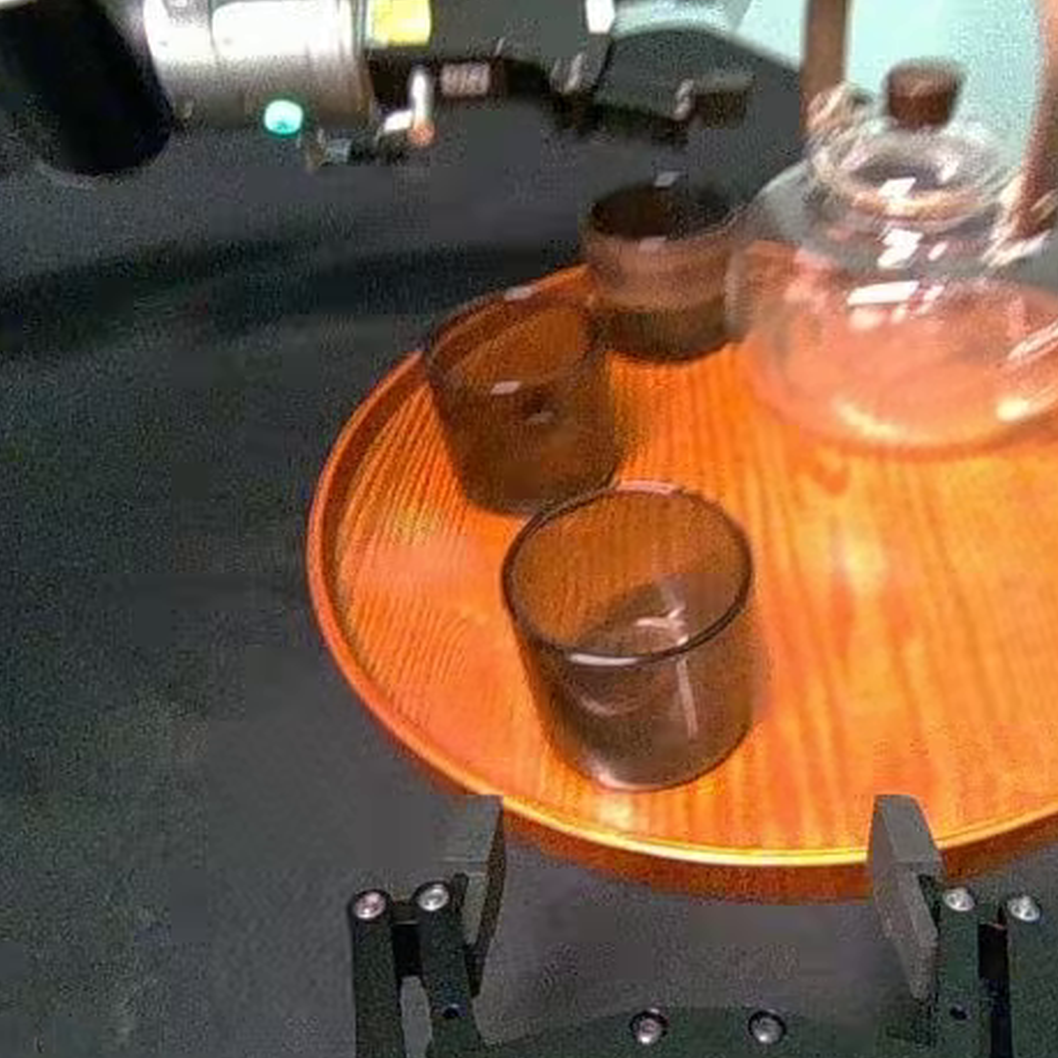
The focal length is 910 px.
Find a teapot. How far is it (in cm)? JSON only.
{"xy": [911, 271], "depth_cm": 31.1}
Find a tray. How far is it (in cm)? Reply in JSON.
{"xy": [999, 627], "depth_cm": 28.3}
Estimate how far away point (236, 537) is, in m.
0.35
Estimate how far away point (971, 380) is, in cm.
31.8
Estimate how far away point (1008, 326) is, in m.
0.31
